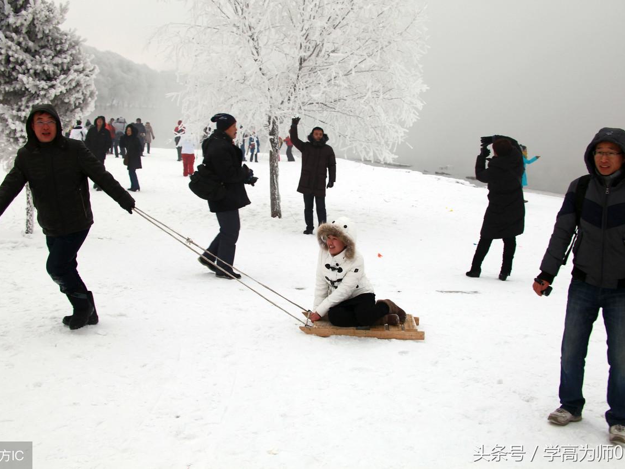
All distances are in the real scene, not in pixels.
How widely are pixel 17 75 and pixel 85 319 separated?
5604 mm

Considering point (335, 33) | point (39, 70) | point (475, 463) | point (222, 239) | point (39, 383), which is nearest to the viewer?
point (475, 463)

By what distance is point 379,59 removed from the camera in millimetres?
11480

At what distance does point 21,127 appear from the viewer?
337 inches

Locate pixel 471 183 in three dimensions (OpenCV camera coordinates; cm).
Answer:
(698, -224, 2212)

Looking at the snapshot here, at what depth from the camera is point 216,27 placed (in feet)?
36.8

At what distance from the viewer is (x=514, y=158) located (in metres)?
7.73

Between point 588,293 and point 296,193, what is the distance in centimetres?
1285

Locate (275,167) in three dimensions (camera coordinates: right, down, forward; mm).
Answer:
(-898, -1612, 12167)

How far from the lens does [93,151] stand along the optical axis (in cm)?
1437

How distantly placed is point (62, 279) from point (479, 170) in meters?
6.09

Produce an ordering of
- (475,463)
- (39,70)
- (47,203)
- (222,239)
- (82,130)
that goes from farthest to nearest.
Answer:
(82,130) > (39,70) > (222,239) > (47,203) > (475,463)

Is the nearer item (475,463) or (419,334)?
(475,463)

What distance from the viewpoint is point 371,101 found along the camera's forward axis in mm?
11325

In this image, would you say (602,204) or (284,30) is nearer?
(602,204)

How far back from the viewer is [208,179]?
22.9ft

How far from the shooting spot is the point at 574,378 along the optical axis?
11.6 feet

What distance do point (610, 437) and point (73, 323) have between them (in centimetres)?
457

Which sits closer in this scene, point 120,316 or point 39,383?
point 39,383

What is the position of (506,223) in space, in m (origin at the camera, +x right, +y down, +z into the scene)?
(2.94, -0.17, 7.66)

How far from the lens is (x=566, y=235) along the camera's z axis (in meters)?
3.61

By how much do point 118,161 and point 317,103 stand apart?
44.3 ft

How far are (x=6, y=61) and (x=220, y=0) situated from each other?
4.71m
